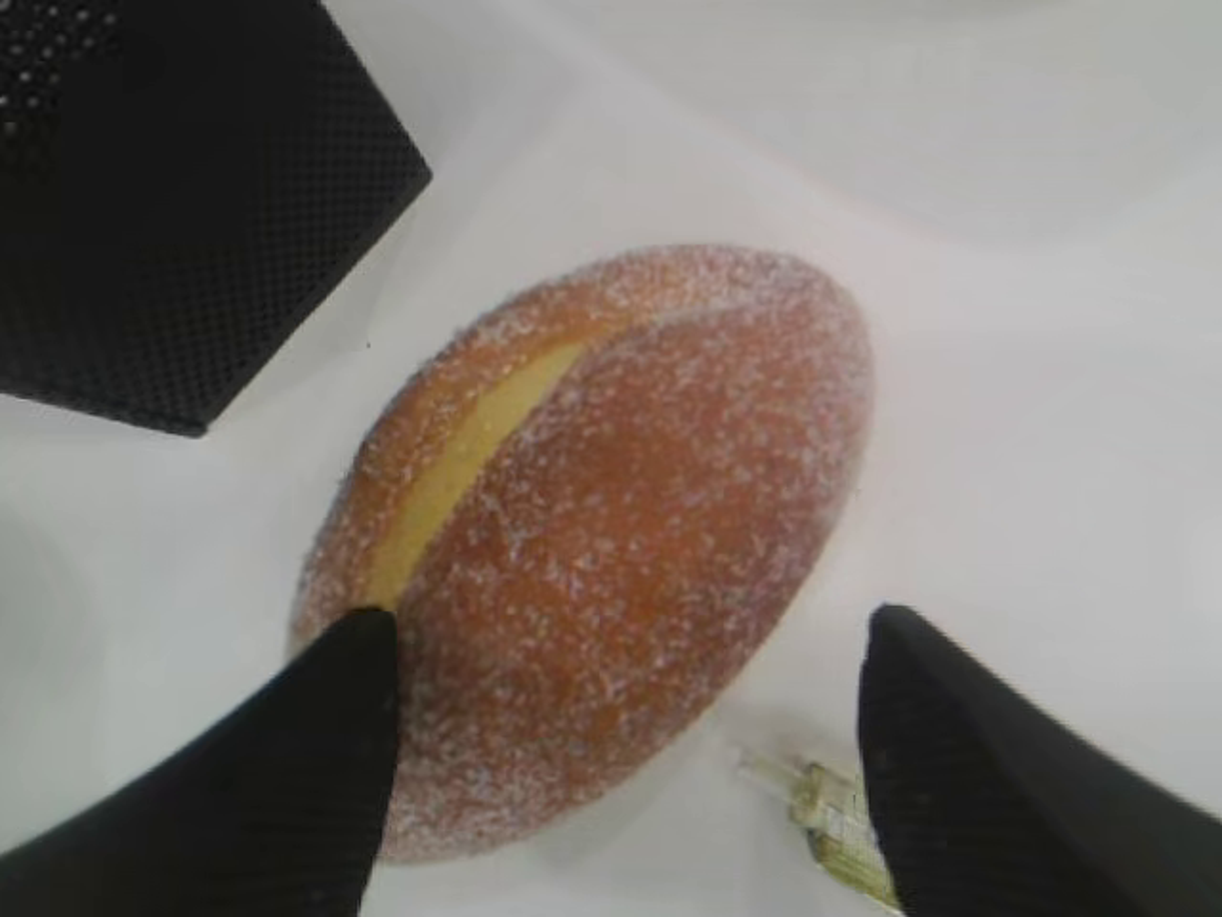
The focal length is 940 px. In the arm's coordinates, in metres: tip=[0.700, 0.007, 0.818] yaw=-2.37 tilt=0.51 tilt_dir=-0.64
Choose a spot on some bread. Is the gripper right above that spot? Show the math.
Bread: pixel (613, 556)
Going straight down, the gripper lands at: (630, 675)
Offset right in the image ~ -0.002 m
Offset up in the image ~ 0.015 m
Image right, in the arm's axes = (cos(yaw), sin(yaw)) = (cos(-2.37), sin(-2.37)) = (-0.717, -0.697)
Image up, in the arm's axes = (-sin(yaw), cos(yaw)) = (0.697, -0.717)
Move = offset right * image right + offset up * image up = -0.002 * (-0.717, -0.697) + 0.015 * (0.697, -0.717) = (0.012, -0.009) m
Target = tip + move = (0.700, 0.007) + (0.012, -0.009) = (0.712, -0.002) m
Length of the move = sqrt(0.012**2 + (-0.009)**2) = 0.015 m
Lined up (within 0.02 m)? 0.015 < 0.02, so yes
